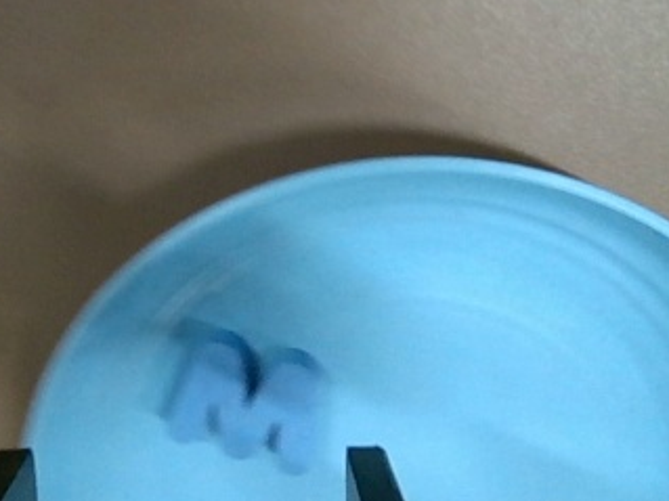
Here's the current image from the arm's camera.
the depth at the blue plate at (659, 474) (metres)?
Approx. 0.220 metres
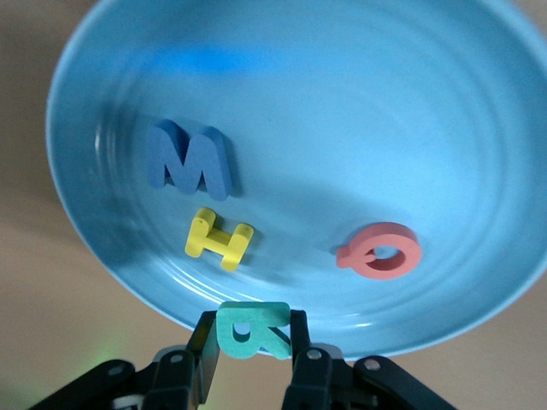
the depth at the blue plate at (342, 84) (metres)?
Approx. 0.113 metres
